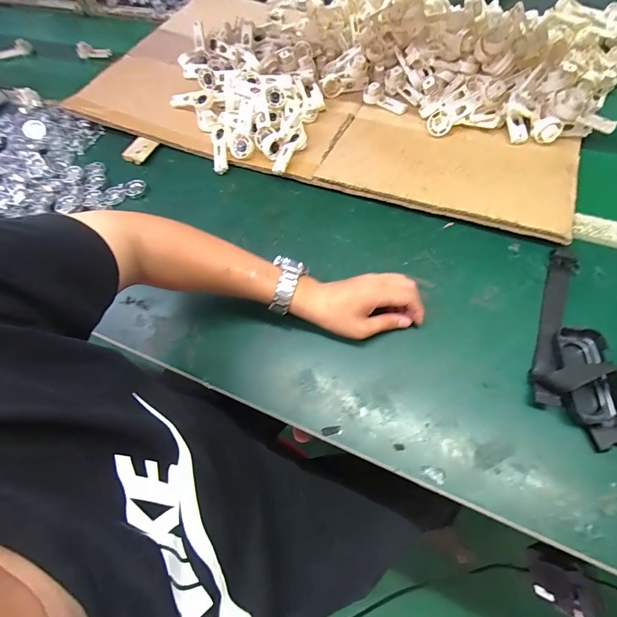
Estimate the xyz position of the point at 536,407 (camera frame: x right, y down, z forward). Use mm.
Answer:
(264, 115, 393)

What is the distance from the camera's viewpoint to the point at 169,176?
2.097 feet

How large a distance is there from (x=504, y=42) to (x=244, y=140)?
0.472m

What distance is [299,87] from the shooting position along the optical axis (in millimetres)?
667

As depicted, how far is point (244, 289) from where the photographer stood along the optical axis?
42.4 centimetres

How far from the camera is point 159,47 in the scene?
0.780 meters

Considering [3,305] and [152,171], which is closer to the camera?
[3,305]

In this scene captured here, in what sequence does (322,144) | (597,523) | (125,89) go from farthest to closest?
(125,89), (322,144), (597,523)

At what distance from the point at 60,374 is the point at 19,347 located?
0.029 metres

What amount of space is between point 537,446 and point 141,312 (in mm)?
543

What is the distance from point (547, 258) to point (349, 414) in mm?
356

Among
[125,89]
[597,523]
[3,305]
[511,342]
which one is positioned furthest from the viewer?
[125,89]

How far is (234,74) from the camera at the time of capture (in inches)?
26.69

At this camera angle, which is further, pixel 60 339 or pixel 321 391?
pixel 321 391

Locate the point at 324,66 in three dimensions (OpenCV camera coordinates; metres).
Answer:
(0.033, -0.510, 0.714)

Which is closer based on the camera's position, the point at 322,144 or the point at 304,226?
the point at 304,226

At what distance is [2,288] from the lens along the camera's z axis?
224 millimetres

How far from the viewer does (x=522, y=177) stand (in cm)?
54.2

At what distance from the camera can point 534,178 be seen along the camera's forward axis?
53.7 cm

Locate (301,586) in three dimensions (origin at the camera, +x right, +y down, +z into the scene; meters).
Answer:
(-0.010, 0.393, 0.478)

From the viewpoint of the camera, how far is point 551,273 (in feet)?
1.526

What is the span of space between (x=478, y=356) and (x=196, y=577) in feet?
1.233

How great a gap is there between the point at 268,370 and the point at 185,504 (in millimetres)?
187
